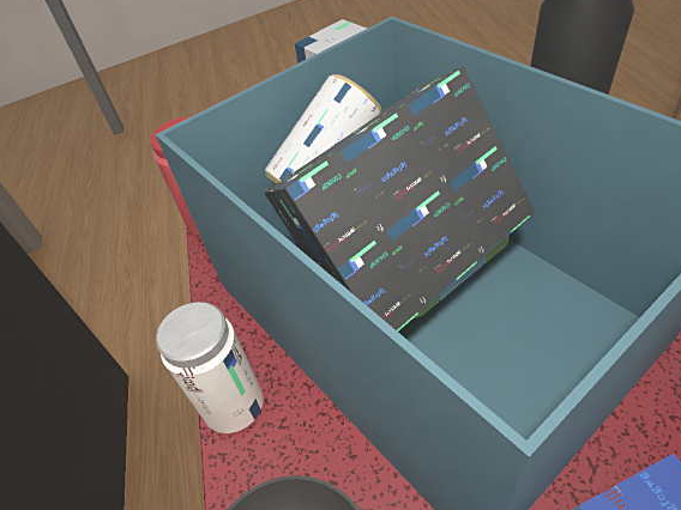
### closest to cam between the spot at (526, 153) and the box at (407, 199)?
The box at (407, 199).

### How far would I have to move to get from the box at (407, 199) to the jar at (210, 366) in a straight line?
About 217 mm.

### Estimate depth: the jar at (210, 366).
About 415 mm.

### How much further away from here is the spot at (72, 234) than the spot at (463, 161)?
About 1221 mm.

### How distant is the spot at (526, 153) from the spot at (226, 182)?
About 315 mm.

